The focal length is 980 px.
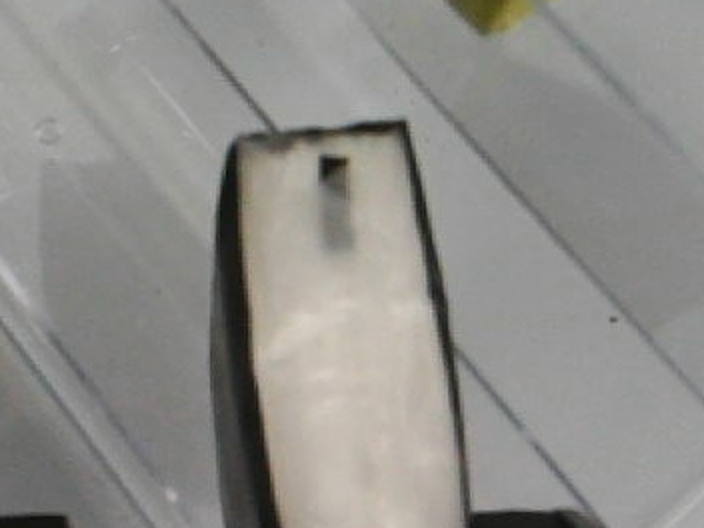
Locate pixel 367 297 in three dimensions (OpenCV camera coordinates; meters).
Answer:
(0.002, 0.003, 0.101)

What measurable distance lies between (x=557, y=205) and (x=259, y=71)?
9.7 cm

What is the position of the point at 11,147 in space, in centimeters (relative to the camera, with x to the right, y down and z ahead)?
(-9.6, -3.3, 27.1)

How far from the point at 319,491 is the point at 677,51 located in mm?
269

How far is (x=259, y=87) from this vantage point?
0.295 meters

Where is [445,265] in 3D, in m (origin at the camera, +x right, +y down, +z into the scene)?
(0.027, 0.000, 0.289)

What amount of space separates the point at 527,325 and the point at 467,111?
0.068m

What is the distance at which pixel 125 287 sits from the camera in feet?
0.874

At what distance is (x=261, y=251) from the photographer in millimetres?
101

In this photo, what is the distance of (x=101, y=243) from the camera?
269 millimetres

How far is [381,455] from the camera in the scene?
0.098 m

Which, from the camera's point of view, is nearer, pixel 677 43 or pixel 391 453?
pixel 391 453

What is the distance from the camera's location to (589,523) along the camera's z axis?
0.112 m

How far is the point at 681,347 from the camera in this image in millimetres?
295

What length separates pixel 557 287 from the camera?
293 mm

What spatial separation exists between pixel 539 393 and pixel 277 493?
195 mm

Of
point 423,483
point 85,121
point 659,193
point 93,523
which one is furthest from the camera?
point 659,193

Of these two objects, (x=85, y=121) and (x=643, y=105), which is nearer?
(x=85, y=121)

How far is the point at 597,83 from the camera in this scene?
0.318m

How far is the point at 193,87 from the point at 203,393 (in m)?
0.092

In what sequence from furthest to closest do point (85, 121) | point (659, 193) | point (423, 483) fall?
point (659, 193) > point (85, 121) > point (423, 483)

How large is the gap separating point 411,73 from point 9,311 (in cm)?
13.9

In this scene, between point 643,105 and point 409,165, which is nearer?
point 409,165
